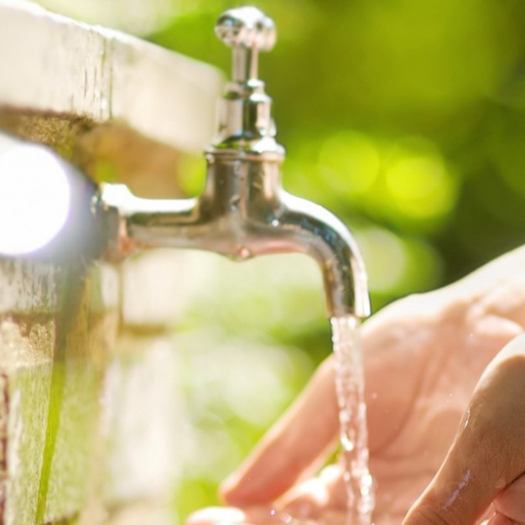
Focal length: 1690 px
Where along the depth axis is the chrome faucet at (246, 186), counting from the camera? 73.6cm or so.
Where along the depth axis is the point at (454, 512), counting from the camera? 64.7cm or so.
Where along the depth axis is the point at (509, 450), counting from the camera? 64.9cm or so.
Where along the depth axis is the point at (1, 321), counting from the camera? 67.5cm or so.
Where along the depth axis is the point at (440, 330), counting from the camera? 83.7cm or so.
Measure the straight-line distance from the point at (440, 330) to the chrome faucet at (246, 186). Best guess: 14.9cm.
